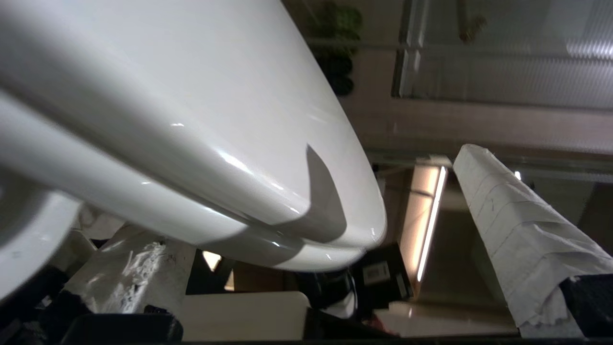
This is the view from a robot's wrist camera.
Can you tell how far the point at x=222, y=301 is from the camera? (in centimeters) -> It's about 44.2 centimeters away.
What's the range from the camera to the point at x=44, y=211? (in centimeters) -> Depth: 29.2 centimeters.
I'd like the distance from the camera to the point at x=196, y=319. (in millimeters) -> Maybe 425 millimeters.
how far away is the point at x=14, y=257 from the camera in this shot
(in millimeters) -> The point at x=14, y=257 sits about 265 millimeters away.
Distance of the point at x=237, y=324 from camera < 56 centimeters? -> Yes.
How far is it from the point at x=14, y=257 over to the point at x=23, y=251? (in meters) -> Roughly 0.008 meters in a straight line.
